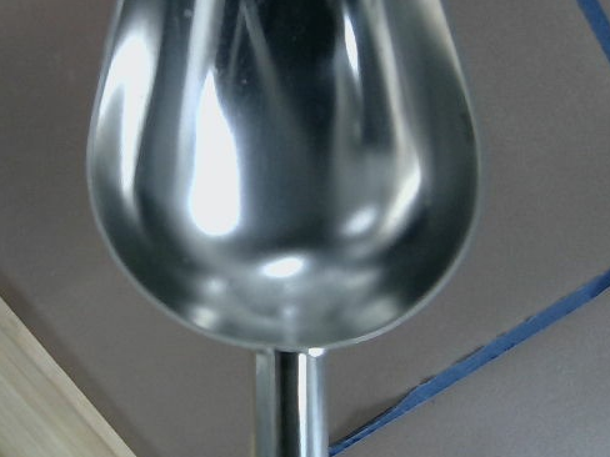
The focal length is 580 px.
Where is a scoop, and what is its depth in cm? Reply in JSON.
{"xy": [281, 160], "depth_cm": 13.4}
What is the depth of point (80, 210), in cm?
31.4
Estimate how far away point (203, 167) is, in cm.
13.4
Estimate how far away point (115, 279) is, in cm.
31.9
